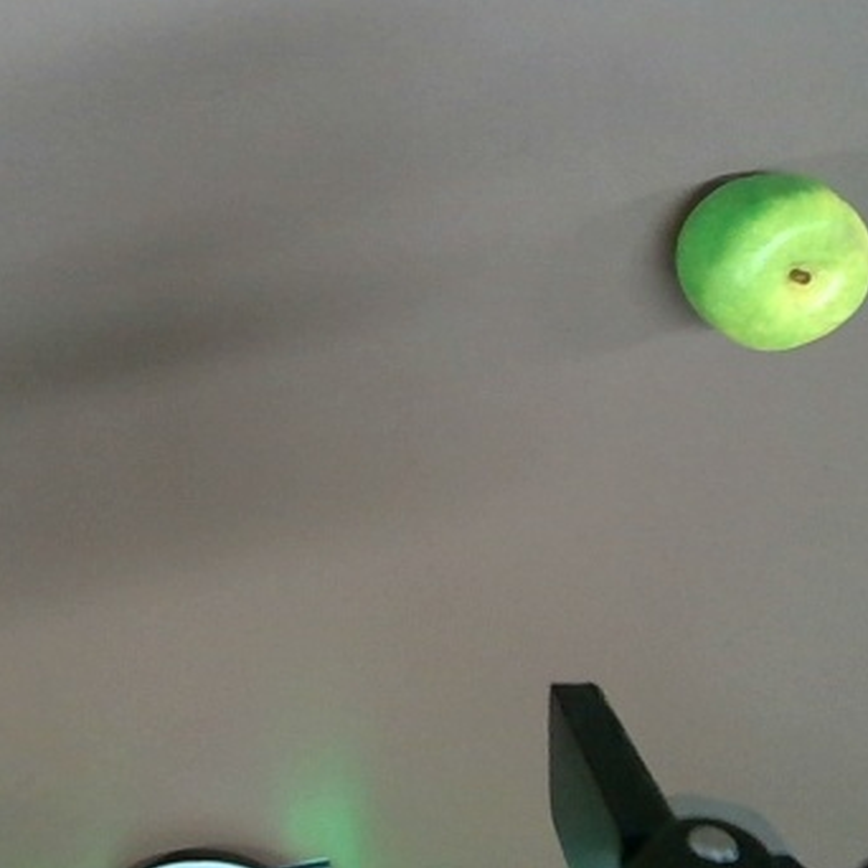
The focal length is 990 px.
<question>What's the hand-relative offset to the apple at (x=775, y=265)? Round it.</question>
<answer>The displacement from the fingertips to the apple at (x=775, y=265) in the end-effector frame is 21 centimetres to the right, 6 centimetres up and 27 centimetres forward.</answer>
